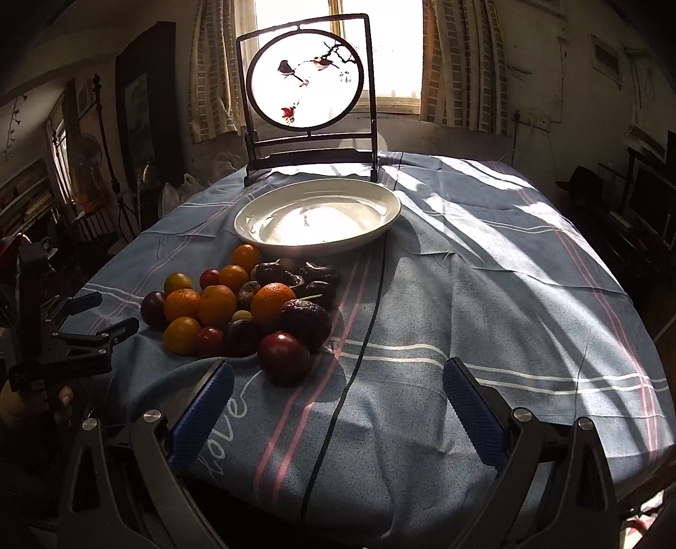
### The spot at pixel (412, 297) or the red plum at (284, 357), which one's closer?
the red plum at (284, 357)

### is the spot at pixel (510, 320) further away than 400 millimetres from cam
no

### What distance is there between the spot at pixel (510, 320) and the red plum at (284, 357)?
211 millimetres

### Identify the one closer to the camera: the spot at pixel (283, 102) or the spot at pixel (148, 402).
the spot at pixel (148, 402)

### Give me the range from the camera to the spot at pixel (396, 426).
144 millimetres

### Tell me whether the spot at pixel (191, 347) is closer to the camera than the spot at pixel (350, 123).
yes

